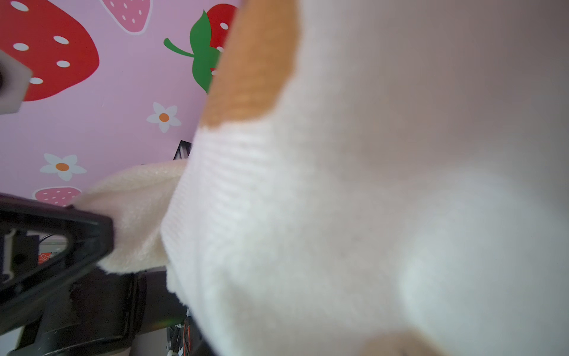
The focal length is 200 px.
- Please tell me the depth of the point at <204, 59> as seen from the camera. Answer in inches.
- 15.5 inches.
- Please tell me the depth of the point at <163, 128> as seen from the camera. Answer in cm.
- 43.3 centimeters.
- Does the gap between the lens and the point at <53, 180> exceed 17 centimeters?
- Yes.
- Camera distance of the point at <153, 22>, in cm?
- 33.5 centimeters.
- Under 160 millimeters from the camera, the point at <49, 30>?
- No.
